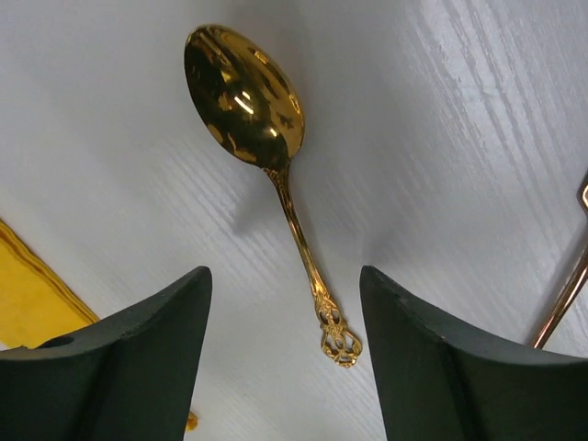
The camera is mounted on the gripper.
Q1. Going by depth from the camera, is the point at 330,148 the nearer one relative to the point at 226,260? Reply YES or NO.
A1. YES

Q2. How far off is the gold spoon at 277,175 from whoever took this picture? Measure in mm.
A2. 135 mm

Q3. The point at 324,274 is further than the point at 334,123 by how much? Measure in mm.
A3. 34 mm

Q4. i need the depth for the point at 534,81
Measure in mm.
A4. 110 mm

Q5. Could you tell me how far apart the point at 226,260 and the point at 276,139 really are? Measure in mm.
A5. 74 mm

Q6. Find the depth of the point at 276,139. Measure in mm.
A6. 114 mm

